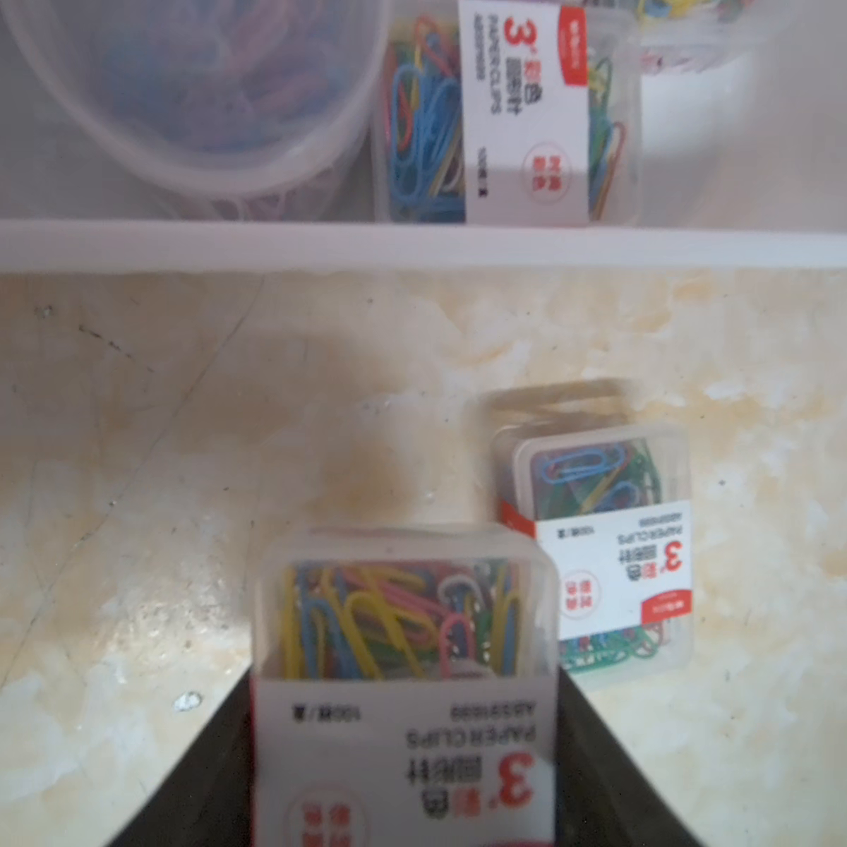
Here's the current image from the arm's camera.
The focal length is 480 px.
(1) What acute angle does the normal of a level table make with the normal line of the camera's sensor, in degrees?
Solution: Approximately 15 deg.
